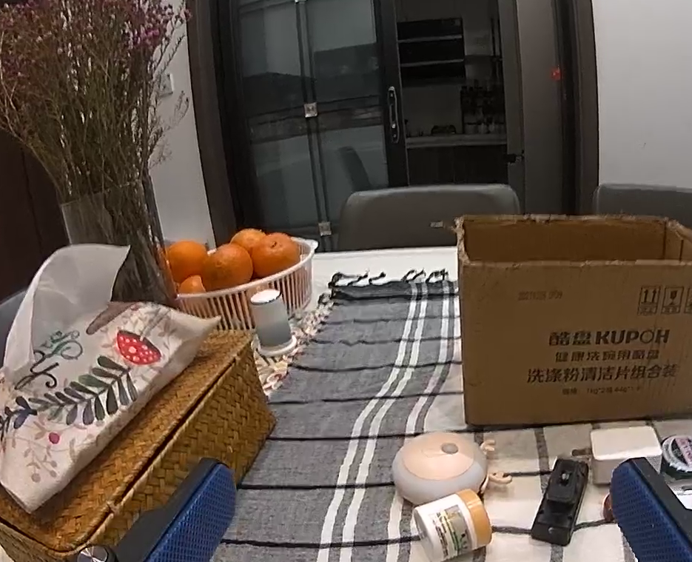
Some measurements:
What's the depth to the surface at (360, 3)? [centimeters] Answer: 155 cm
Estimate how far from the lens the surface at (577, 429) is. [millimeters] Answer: 339 mm
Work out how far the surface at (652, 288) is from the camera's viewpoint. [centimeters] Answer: 28 cm
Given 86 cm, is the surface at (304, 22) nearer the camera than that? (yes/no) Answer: no
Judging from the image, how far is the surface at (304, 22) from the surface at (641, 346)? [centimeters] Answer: 178 cm
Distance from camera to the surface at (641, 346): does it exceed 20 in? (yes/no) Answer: no
